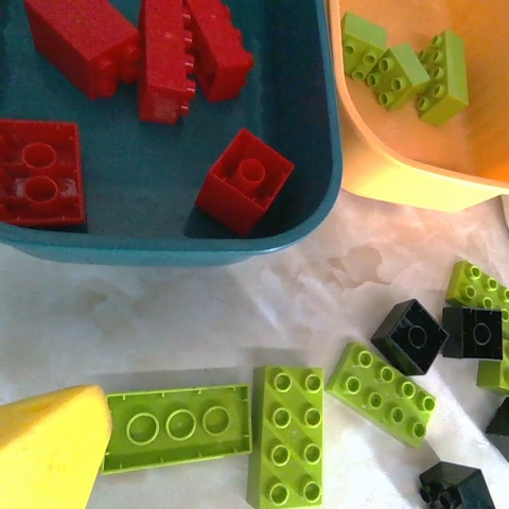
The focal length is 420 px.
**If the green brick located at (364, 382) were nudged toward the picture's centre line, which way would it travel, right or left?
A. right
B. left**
B.

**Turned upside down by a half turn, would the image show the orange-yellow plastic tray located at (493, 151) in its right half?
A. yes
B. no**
B.

